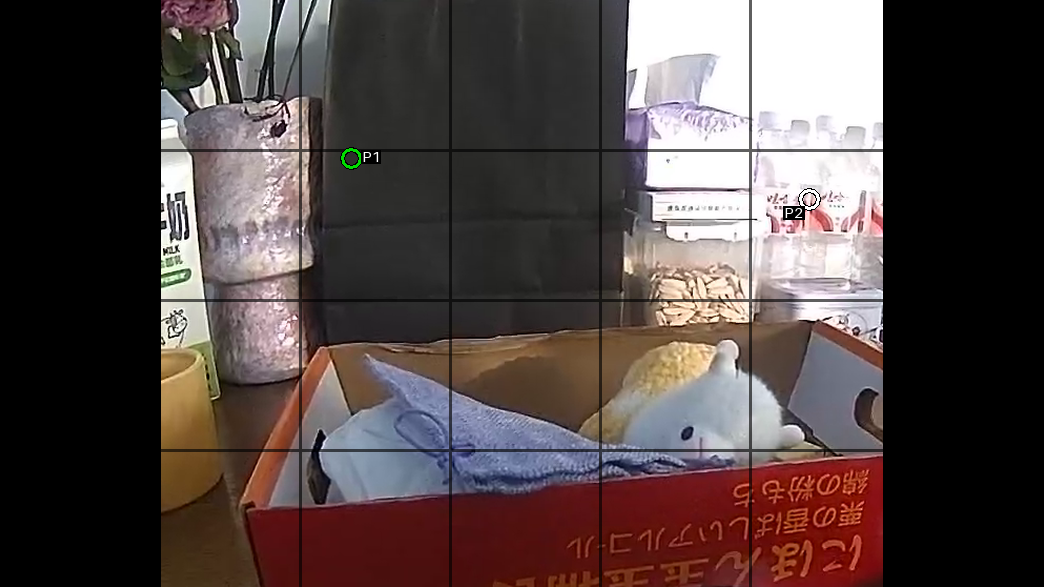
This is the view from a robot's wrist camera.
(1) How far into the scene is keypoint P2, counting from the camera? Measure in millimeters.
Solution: 737 mm
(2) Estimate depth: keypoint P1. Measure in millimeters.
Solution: 643 mm
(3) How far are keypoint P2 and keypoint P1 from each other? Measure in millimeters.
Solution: 432 mm
